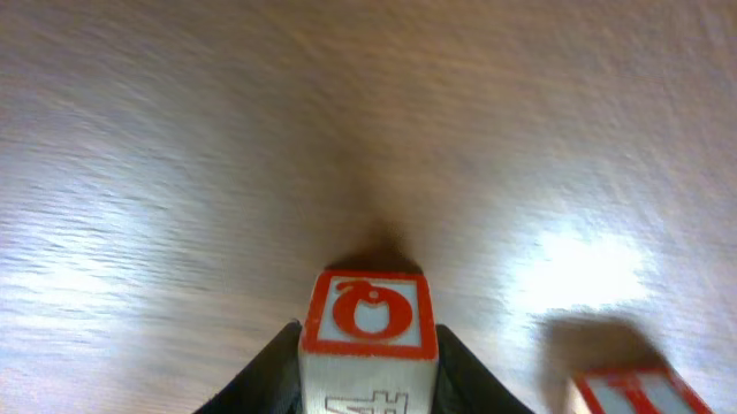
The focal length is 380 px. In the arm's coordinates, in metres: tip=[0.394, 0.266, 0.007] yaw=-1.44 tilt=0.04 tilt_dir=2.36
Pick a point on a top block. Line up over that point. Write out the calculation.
Top block: at (370, 314)
Going straight down, the gripper lands at: (364, 342)
Offset right in the picture ≈ 0.002 m
Offset up in the picture ≈ 0.013 m
Picture right, in the arm's axes = (cos(yaw), sin(yaw)) = (cos(-1.44), sin(-1.44)) = (0.130, -0.991)
Picture up, in the arm's axes = (-sin(yaw), cos(yaw)) = (0.991, 0.130)
Move = offset right * picture right + offset up * picture up = 0.002 * (0.130, -0.991) + 0.013 * (0.991, 0.130) = (0.013, 0.000) m
Target = tip + move = (0.394, 0.266) + (0.013, 0.000) = (0.407, 0.266) m
Length of the move = sqrt(0.013^2 + 0.000^2) = 0.013 m
Lined up already (within 0.02 m)? 0.013 < 0.02, so yes
